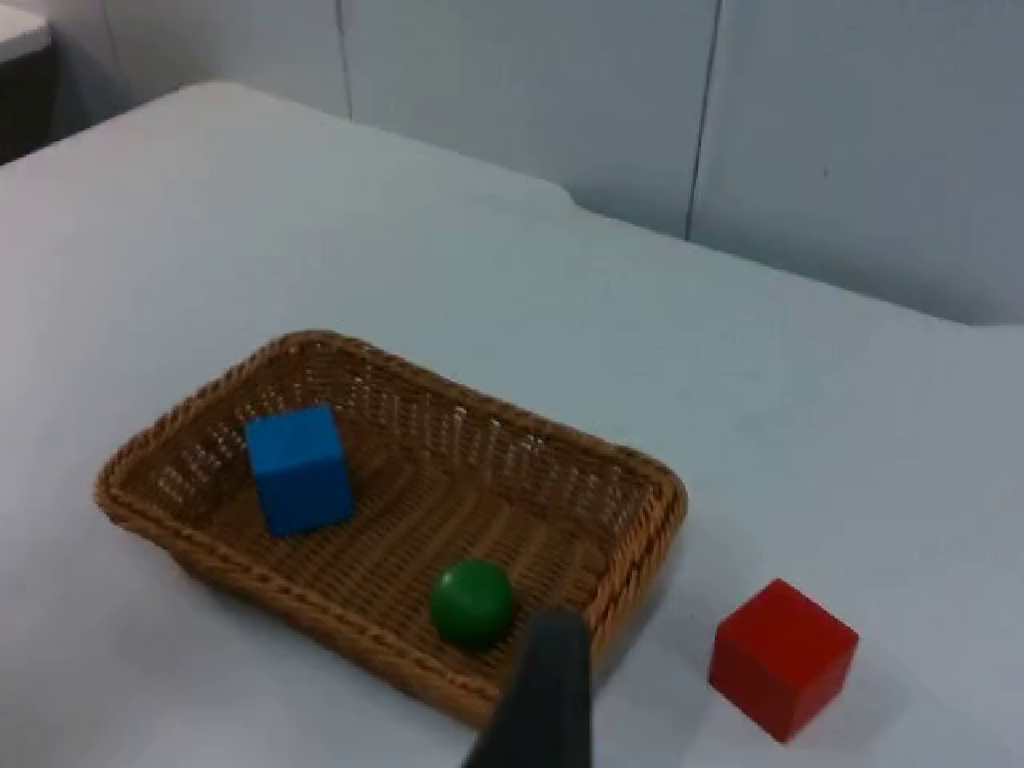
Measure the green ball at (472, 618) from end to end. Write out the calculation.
True size ≈ 4.6 cm
Endpoints: (472, 560), (472, 650)
Size in pixels = 650 - 560 = 90 px
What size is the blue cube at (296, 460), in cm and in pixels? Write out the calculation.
True size ≈ 7.0 cm
Endpoints: (286, 414), (313, 529)
Size in pixels = √((313 - 286)² + (529 - 414)²) = 118 px
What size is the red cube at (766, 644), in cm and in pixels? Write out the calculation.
True size ≈ 6.4 cm
Endpoints: (731, 616), (831, 698)
Size in pixels = √((831 - 731)² + (698 - 616)²) = 129 px
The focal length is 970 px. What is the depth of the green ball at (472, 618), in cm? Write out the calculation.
Depth = focal length × true size / size in pixels = 970 × 4.6 / 90 = 49.6 cm
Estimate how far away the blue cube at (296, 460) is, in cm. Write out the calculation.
Depth = focal length × true size / size in pixels = 970 × 7.0 / 118 = 57.5 cm
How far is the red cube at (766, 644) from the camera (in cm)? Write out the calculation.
Depth = focal length × true size / size in pixels = 970 × 6.4 / 129 = 48.1 cm
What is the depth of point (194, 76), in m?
1.16
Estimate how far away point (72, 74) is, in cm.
129.0
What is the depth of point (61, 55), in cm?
128.2
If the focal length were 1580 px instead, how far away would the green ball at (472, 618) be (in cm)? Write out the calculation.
Depth = focal length × true size / size in pixels = 1580 × 4.6 / 90 = 80.8 cm
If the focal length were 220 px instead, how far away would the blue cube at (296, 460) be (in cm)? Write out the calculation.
Depth = focal length × true size / size in pixels = 220 × 7.0 / 118 = 13.1 cm
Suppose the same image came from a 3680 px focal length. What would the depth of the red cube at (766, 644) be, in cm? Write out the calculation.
Depth = focal length × true size / size in pixels = 3680 × 6.4 / 129 = 182.6 cm
